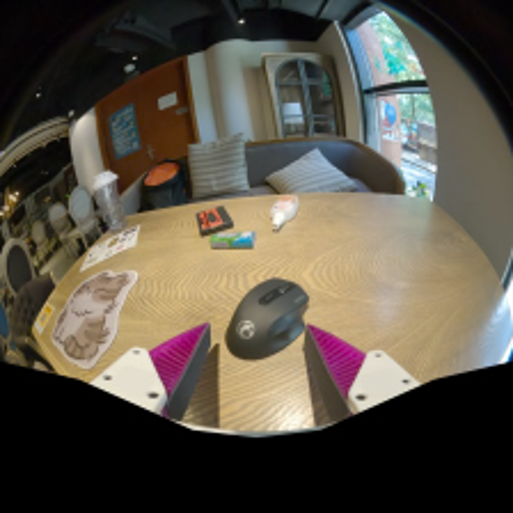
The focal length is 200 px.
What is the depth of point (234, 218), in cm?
49.6
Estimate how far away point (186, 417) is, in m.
0.142
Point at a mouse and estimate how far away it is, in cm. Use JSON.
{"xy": [269, 319], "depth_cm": 20.5}
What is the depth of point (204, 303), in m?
0.280
